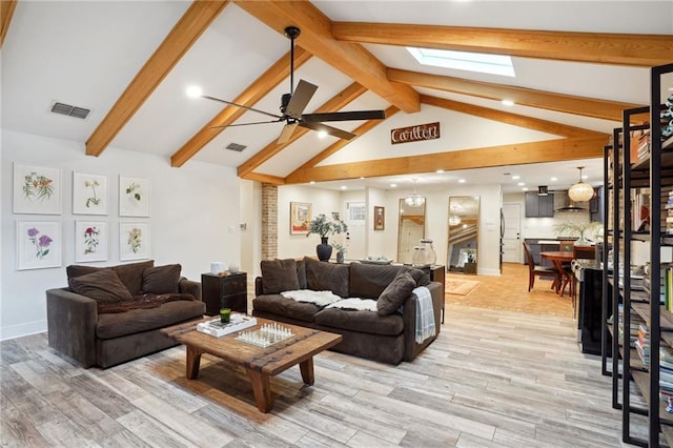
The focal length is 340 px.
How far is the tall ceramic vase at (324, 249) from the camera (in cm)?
510.2
